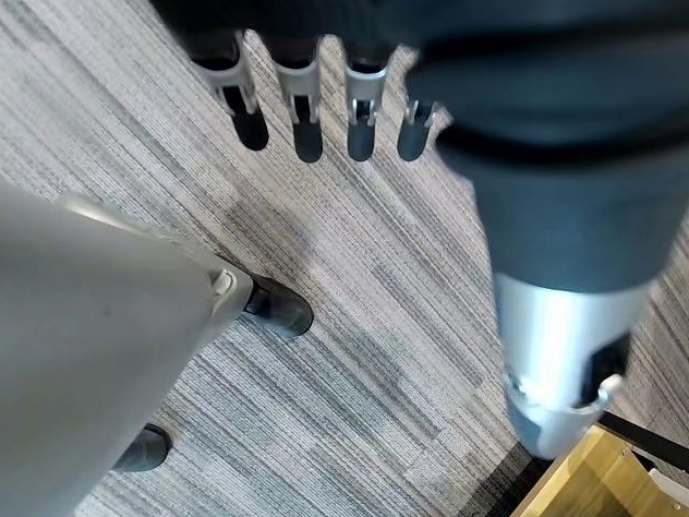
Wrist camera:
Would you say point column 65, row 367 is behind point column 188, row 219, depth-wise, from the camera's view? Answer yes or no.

No.

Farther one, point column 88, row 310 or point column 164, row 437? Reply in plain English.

It's point column 164, row 437.

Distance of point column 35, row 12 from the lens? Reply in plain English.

About 48.2 cm.

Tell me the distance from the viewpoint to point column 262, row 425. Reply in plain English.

I'd estimate 52.4 cm.

